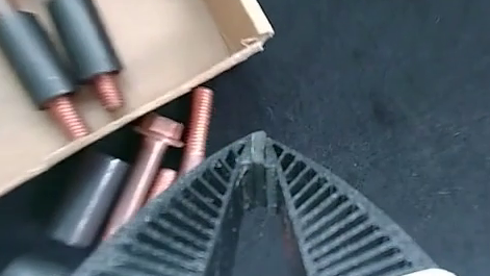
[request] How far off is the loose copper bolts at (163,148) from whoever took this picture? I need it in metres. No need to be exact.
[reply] 0.17 m
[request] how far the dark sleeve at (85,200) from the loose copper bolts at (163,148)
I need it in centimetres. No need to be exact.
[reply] 3 cm
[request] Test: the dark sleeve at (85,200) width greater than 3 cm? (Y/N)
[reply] N
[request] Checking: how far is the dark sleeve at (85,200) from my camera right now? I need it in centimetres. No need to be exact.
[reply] 16 cm
